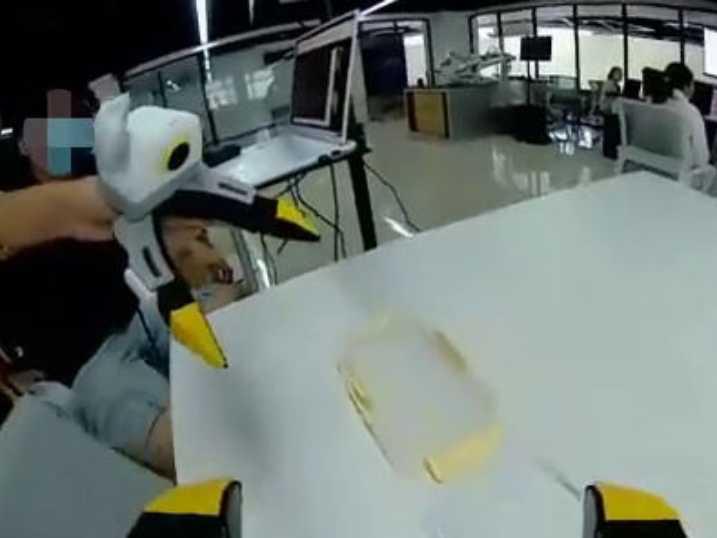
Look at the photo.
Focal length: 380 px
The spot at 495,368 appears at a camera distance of 0.35 m.
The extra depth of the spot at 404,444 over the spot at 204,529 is 0.22 m.
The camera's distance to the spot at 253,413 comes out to 0.36 m.
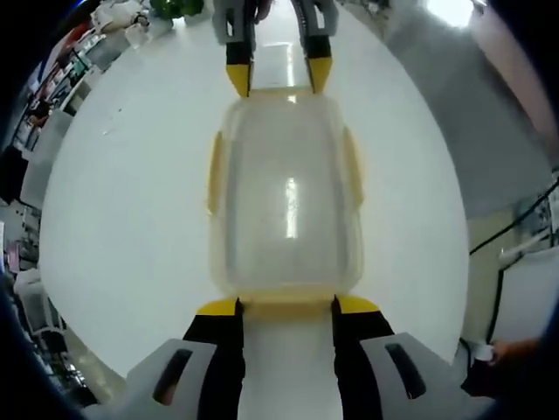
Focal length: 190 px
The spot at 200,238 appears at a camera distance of 0.16 m.
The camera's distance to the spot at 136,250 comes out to 0.16 m.
